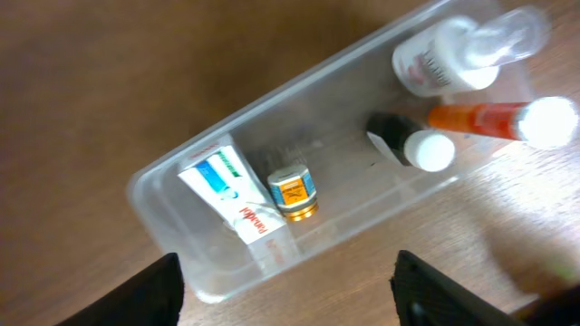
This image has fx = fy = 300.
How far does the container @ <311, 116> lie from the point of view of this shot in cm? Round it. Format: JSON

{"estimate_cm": 33}

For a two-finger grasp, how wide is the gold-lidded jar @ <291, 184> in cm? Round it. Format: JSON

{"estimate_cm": 4}

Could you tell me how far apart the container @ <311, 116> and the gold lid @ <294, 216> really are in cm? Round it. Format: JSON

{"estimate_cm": 11}

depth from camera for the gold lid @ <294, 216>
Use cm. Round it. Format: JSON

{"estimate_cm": 31}

